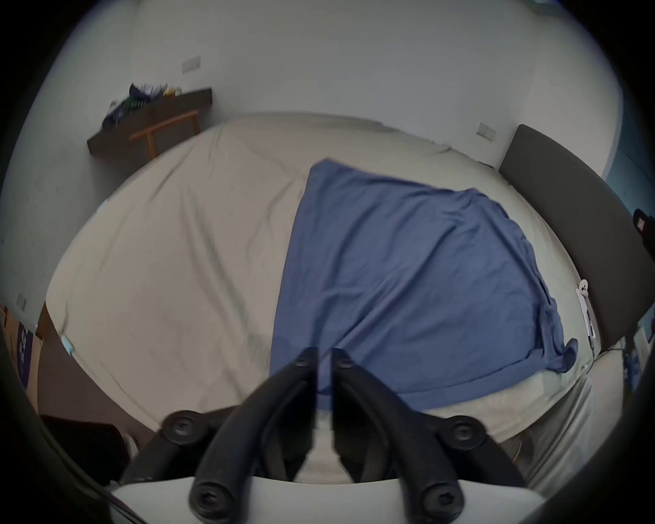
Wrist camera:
Query: How far does the surface at x=235, y=184 lie from the point of view of this shot? No need to be exact. Reply in plain English.
Result: In this image, the depth of the surface at x=235, y=184 is roughly 36 cm.
Query: What distance is there between the surface at x=347, y=231 and the surface at x=428, y=314? No need to be exact. Reply in plain English.
Result: The straight-line distance between the surface at x=347, y=231 and the surface at x=428, y=314 is 17 cm.
Query: What is the depth value of the surface at x=495, y=296? No need to be exact. Reply in plain English.
Result: The distance from the camera to the surface at x=495, y=296 is 25 cm.
Query: If you measured straight from the surface at x=235, y=184 to the surface at x=495, y=296 with a ruler, what would you get? No need to be exact. Reply in plain English.
Result: A straight line from the surface at x=235, y=184 to the surface at x=495, y=296 would be 55 cm long.
Query: Where along the depth axis is the surface at x=347, y=231, counting from the camera? No need to be exact. Reply in plain English.
Result: Relative to the camera, the surface at x=347, y=231 sits at a depth of 30 cm.
Query: I want to know how far the surface at x=311, y=255 is from the camera. No need to be exact. Reply in plain English.
Result: In camera coordinates, the surface at x=311, y=255 has a depth of 26 cm.
